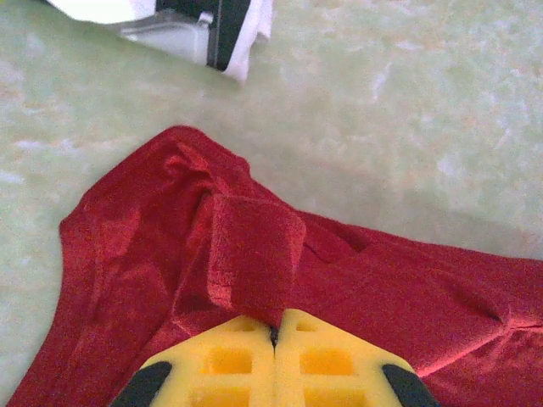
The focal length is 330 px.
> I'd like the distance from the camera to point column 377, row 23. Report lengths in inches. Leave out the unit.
11.7
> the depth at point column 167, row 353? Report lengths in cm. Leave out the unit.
6.8
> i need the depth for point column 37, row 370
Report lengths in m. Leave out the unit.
0.215
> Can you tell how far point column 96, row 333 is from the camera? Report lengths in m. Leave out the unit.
0.225
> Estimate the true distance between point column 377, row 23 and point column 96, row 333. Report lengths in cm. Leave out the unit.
33.7
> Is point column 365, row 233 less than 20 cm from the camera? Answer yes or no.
no
